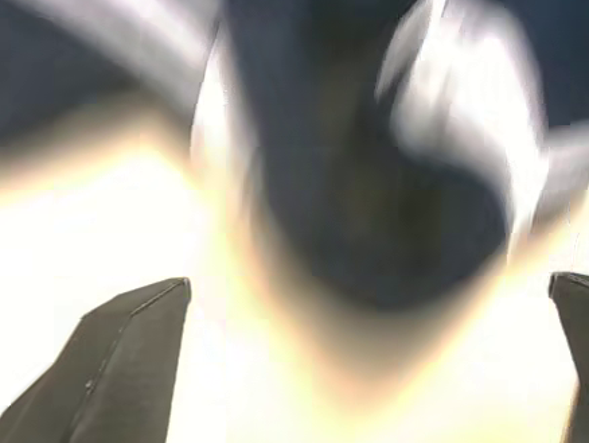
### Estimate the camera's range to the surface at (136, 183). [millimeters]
181 mm

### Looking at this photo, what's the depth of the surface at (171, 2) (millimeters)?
176 mm

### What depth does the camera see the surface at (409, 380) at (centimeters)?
17.3 cm

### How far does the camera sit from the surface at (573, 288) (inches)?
3.6 in

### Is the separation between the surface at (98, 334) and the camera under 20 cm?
Yes

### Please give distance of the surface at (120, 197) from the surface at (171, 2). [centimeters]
6.5 cm

